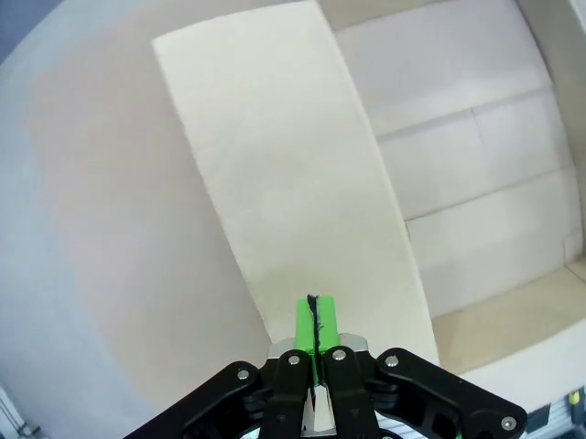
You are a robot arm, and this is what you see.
Could you check if the spot at (132, 74) is closer to the camera than 30 in?
(A) No
(B) Yes
-> B
For this image, determine the depth of the spot at (69, 250).
(A) 14.5 in
(B) 7.3 in
(C) 57.7 in
(D) 28.9 in
-> A
Depth estimate for the spot at (402, 31), please.
(A) 7.7 in
(B) 12.5 in
(C) 20.4 in
(D) 33.2 in
-> B
What is the distance between the camera and the spot at (145, 321)?
(A) 46.5 in
(B) 21.7 in
(C) 14.9 in
(D) 31.8 in
-> C
Estimate the camera's range to the spot at (417, 251).
(A) 13.8 in
(B) 6.9 in
-> A
distance camera the spot at (428, 57)
(A) 53.7 in
(B) 33.2 in
(C) 12.7 in
(D) 20.5 in
-> C
